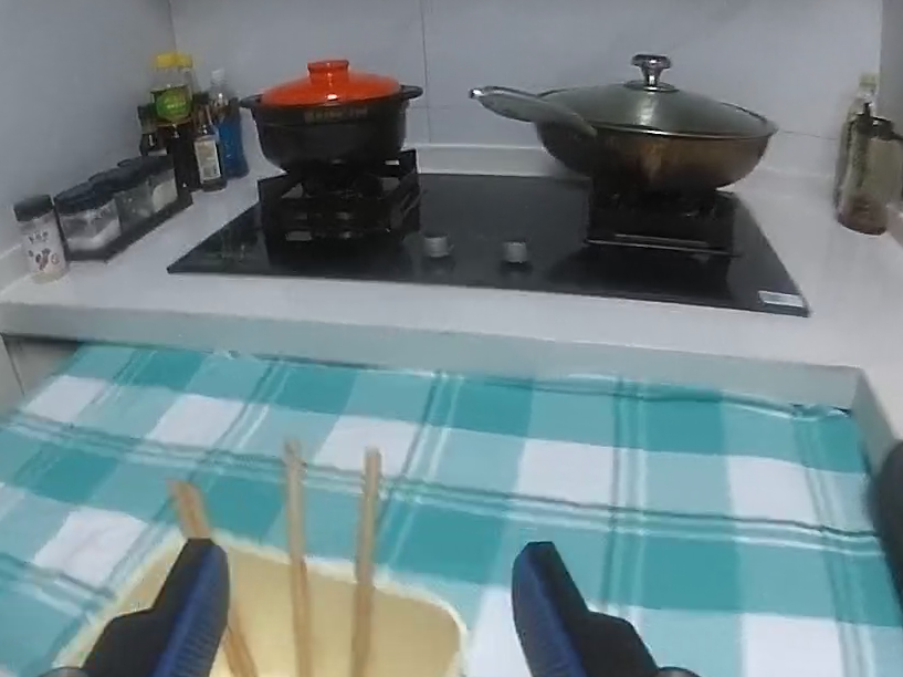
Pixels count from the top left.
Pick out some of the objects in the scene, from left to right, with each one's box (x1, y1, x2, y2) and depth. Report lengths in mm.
spice jar: [12, 195, 67, 281], 791 mm
spice jar: [54, 178, 122, 256], 856 mm
spice jar: [114, 157, 155, 222], 932 mm
spice jar: [144, 156, 179, 215], 999 mm
black gas stove: [169, 152, 808, 315], 861 mm
black pot with orange lid: [242, 59, 421, 171], 796 mm

